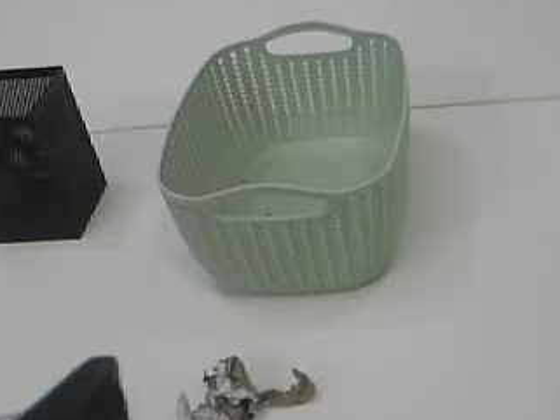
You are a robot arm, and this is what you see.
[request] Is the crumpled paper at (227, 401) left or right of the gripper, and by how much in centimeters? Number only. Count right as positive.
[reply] -6
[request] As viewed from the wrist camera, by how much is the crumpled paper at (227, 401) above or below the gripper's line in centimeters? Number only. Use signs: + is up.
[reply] -23
